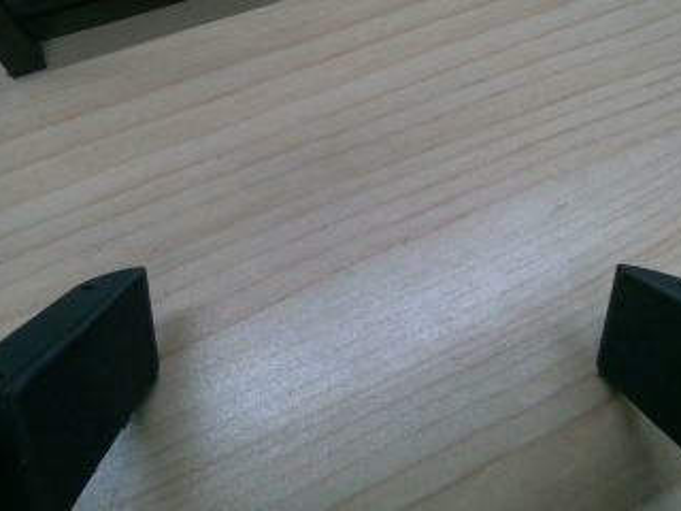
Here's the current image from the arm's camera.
What's the camera's distance to the spot at pixel (596, 171)? Reply in plain English.
The depth is 121 millimeters.

Is the spot at pixel (118, 324) out past 40 millimeters from the camera? Answer yes or no.
yes

What is the direct line distance between the spot at pixel (596, 171) and the spot at pixel (156, 305)? Reply in plain English.
That's roughly 115 millimeters.

